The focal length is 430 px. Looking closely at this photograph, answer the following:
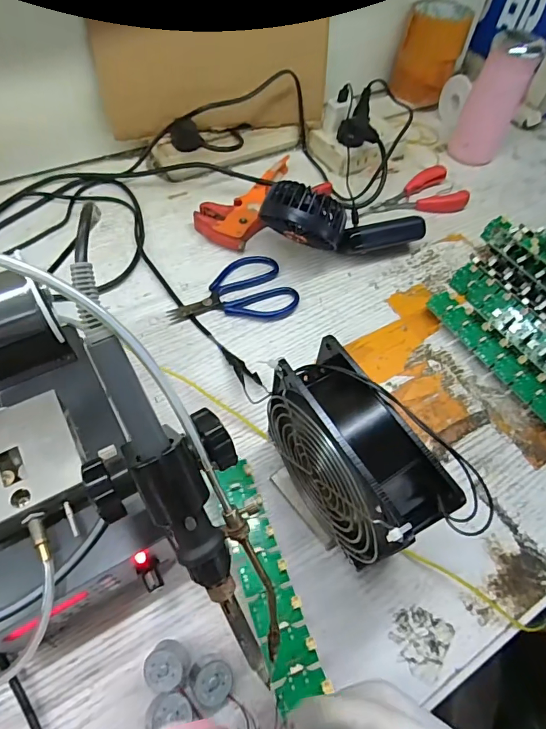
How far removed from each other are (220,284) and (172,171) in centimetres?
19.0

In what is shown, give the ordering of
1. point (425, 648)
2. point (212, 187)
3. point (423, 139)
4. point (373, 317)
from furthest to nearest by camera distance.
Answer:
point (423, 139) → point (212, 187) → point (373, 317) → point (425, 648)

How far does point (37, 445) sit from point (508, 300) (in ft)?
1.383

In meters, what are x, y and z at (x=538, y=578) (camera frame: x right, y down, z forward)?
(0.192, 0.154, 0.318)

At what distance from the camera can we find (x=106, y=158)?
1.791ft

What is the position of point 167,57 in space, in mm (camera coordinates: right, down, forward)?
(-114, -331, 464)

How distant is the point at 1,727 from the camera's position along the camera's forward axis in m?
0.255

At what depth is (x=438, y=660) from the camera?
287 mm

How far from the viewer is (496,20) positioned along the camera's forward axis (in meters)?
0.658

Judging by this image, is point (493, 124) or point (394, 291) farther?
point (493, 124)

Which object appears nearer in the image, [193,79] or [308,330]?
[308,330]

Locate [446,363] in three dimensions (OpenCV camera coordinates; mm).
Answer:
(165, -2, 414)

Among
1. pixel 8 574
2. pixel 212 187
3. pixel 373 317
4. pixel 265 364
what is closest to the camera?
pixel 8 574

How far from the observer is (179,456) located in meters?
0.188

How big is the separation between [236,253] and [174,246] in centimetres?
6.9

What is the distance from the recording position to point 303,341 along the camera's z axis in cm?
41.5

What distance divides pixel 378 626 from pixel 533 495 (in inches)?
6.39

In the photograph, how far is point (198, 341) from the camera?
1.337ft

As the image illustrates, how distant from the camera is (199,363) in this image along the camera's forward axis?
39.7 cm

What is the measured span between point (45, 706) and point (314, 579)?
0.179 metres

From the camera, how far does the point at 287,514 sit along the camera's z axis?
1.085 ft

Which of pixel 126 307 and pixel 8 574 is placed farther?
pixel 126 307

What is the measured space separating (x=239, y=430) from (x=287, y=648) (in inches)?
6.27
